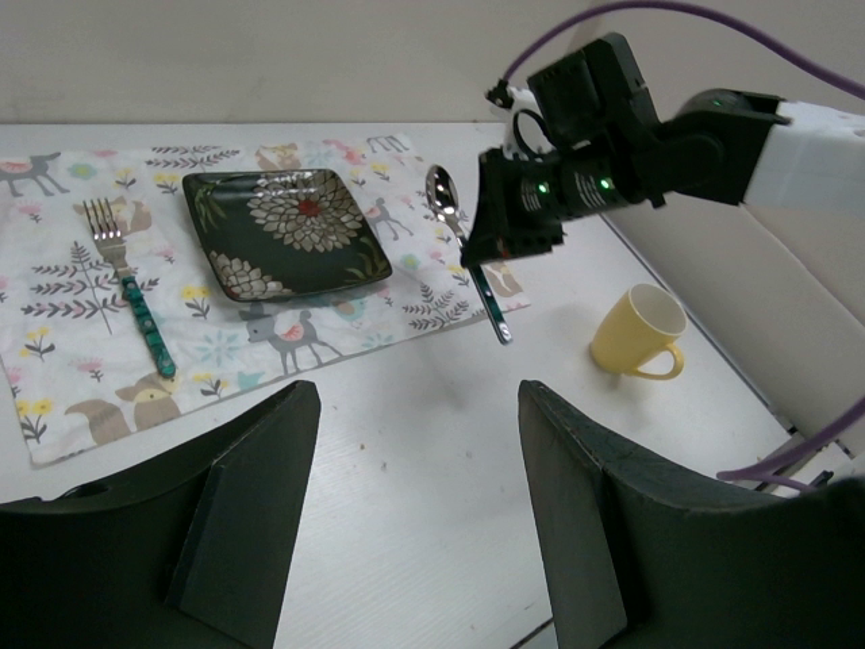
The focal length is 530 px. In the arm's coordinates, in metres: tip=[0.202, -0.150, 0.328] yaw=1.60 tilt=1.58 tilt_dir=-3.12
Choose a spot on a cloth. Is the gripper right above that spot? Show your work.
Cloth: at (88, 388)
Going straight down, the gripper lands at: (285, 618)
Gap right in the image ≈ -0.188 m
Gap up in the image ≈ 0.160 m
Image right, in the arm's axes = (cos(yaw), sin(yaw)) = (cos(1.60), sin(1.60)) = (-0.029, 1.000)
Image up, in the arm's axes = (-sin(yaw), cos(yaw)) = (-1.000, -0.029)
Move = gap right × image right + gap up × image up = -0.188 × (-0.029, 1.000) + 0.160 × (-1.000, -0.029) = (-0.155, -0.193) m
New position = tip + move = (0.202, -0.150) + (-0.155, -0.193) = (0.047, -0.343) m
Length of the move = √((-0.155)² + (-0.193)²) = 0.248 m
Lined up (within 0.02 m)? 0.248 ≥ 0.02, so no
